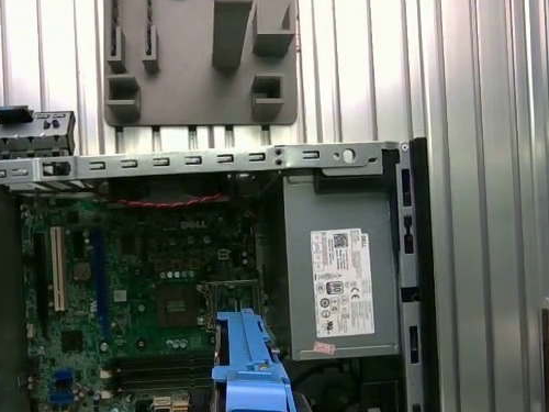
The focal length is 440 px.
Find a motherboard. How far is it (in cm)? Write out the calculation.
Position in the image: (129, 285)
Edges: (27, 312), (262, 303)
Size in the image = √((262 − 27)² + (312 − 303)²) = 235 px
True size ≈ 24.3 cm
Depth = focal length × true size ÷ size in the image = 440 × 24.3 ÷ 235 = 45.5 cm
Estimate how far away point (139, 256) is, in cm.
45.2
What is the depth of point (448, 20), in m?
0.483
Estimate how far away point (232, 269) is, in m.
0.453
